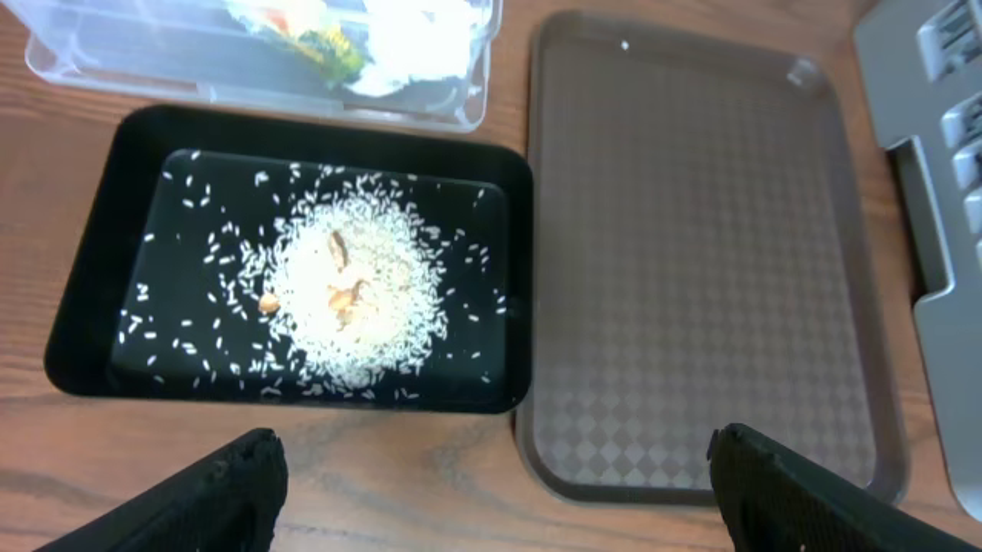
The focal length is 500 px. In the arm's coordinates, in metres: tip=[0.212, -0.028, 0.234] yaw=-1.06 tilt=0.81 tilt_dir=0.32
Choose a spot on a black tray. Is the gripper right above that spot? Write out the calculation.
Black tray: pixel (212, 146)
Spot straight below the gripper: (417, 450)
Offset right in the image ≈ -0.157 m
Offset up in the image ≈ 0.204 m
Image right, in the arm's axes = (cos(yaw), sin(yaw)) = (cos(-1.06), sin(-1.06)) = (0.489, -0.872)
Image up, in the arm's axes = (-sin(yaw), cos(yaw)) = (0.872, 0.489)
Move = offset right * image right + offset up * image up = -0.157 * (0.489, -0.872) + 0.204 * (0.872, 0.489) = (0.101, 0.237) m
New position = tip + move = (0.212, -0.028) + (0.101, 0.237) = (0.313, 0.209) m
Distance to move = sqrt(0.101^2 + 0.237^2) = 0.258 m
Lined up (within 0.02 m)? 0.258 >= 0.02, so no
